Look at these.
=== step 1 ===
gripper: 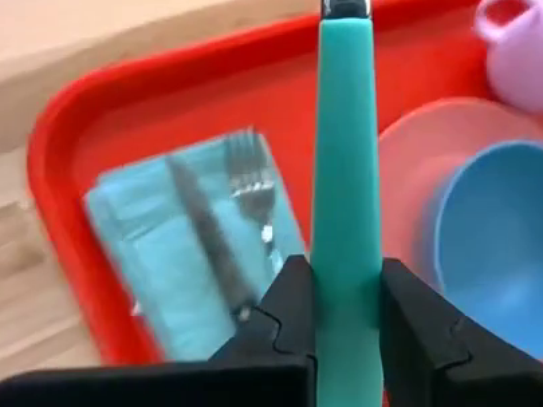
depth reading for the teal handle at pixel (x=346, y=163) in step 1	4 in.
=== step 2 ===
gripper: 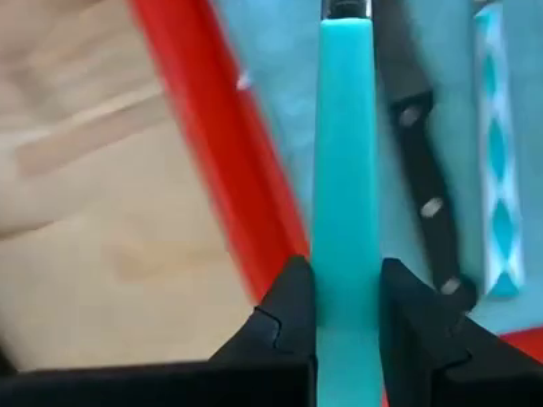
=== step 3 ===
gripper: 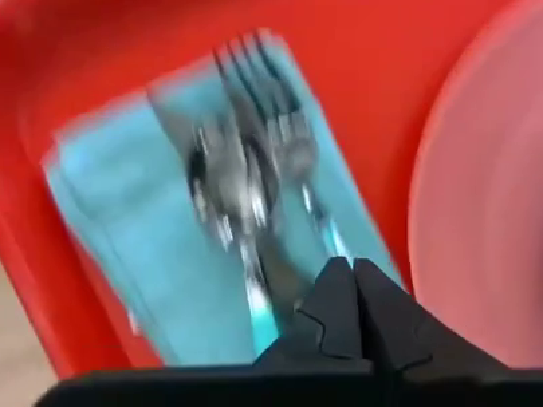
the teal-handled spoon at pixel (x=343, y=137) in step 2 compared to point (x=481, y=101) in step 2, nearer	The teal-handled spoon at pixel (x=343, y=137) in step 2.
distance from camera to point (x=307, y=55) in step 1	13 in.
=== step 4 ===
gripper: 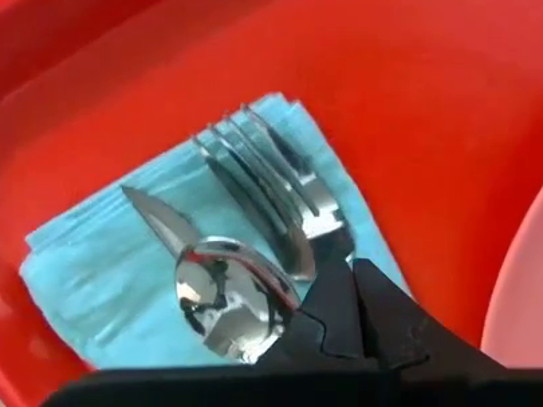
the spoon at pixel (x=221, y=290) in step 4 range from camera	6 in.
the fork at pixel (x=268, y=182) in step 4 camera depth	6 in.
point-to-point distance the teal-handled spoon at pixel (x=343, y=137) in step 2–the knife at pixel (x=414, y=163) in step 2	4 in.
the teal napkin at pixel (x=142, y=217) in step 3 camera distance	8 in.
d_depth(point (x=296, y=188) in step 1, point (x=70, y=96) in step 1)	2 in.
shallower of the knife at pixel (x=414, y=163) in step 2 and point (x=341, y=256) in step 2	Point (x=341, y=256) in step 2.
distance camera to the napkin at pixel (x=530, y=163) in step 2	7 in.
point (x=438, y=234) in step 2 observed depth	8 in.
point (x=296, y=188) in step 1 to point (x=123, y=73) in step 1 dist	6 in.
